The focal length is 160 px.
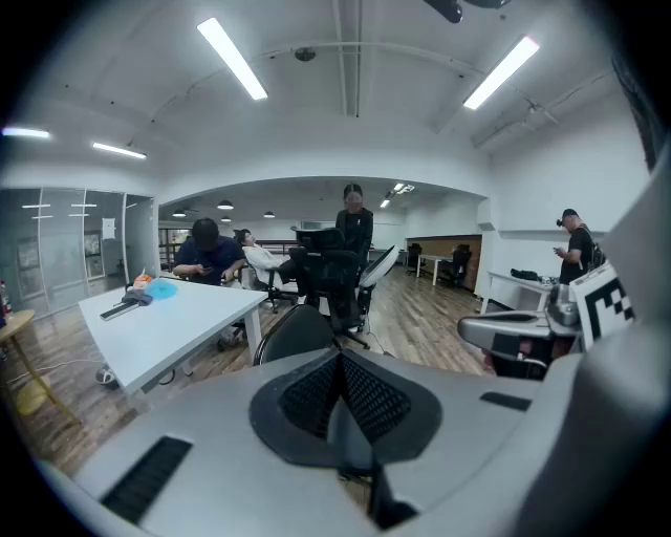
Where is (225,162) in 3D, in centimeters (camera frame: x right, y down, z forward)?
(-243.9, -235.5, 262.8)

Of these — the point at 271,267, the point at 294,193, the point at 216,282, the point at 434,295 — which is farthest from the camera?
the point at 294,193

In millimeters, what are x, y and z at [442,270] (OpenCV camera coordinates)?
(2885, 4, 3899)

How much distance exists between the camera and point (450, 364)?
1148mm

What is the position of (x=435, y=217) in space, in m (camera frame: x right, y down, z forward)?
(3.205, -1.722, 4.593)

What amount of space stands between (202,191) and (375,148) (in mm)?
3897

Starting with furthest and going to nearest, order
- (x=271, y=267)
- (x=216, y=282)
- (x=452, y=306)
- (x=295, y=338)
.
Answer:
(x=452, y=306) > (x=271, y=267) > (x=216, y=282) > (x=295, y=338)

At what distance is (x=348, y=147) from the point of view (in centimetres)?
244.2

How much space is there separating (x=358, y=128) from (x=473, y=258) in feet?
12.28

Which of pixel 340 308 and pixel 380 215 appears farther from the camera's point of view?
pixel 380 215

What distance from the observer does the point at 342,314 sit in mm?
1247

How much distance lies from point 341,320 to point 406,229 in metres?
5.42

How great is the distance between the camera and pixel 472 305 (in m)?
2.48

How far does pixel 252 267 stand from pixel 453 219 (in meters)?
4.91

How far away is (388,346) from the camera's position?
4.907ft

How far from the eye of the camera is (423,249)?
5374mm

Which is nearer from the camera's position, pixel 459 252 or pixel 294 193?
pixel 459 252

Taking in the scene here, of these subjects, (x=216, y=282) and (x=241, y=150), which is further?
(x=241, y=150)

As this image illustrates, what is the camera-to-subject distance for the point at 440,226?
4316mm

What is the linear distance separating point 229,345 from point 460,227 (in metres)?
5.15

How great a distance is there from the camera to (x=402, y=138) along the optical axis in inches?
91.06

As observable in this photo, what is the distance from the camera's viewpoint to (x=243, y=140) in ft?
8.11

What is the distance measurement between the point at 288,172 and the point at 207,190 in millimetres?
2118
